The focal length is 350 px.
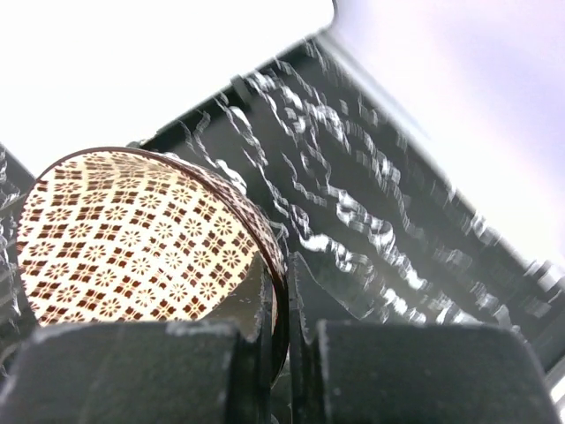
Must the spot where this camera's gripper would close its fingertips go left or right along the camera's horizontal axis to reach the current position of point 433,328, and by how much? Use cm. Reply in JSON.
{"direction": "right", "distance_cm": 1.6}

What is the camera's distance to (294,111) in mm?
447

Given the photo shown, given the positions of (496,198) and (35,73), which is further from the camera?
(496,198)

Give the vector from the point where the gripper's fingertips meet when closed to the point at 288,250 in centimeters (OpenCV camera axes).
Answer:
(0.4, 2.0, 24.9)

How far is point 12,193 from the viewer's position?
404mm

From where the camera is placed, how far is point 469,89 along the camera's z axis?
0.382 m

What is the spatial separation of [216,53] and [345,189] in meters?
0.224

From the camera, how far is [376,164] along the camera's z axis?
0.431 m

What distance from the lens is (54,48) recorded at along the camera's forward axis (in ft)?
1.134

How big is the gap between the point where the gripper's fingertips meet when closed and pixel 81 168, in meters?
0.093

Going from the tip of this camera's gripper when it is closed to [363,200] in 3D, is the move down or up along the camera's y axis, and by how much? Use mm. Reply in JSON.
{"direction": "up", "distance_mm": 37}

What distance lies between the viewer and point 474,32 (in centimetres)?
33.9

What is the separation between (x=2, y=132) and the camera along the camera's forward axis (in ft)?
1.138

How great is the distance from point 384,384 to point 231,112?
0.445m

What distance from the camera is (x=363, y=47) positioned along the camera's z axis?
472 mm

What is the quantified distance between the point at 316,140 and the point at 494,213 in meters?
0.236

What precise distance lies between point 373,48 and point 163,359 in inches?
19.94

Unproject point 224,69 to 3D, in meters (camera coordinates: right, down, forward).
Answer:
(-0.074, -0.177, 0.417)

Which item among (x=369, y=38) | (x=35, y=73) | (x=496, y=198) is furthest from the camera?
(x=369, y=38)

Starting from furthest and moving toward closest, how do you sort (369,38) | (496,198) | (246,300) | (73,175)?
(369,38)
(496,198)
(73,175)
(246,300)

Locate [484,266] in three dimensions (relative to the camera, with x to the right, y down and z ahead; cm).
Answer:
(23.2, 5.9, 40.1)

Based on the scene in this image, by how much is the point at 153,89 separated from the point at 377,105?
279 mm

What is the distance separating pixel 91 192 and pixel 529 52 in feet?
1.220

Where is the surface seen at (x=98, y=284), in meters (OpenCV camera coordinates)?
(-0.091, 0.033, 0.166)

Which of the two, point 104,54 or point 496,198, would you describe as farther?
point 496,198

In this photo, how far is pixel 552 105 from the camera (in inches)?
12.72
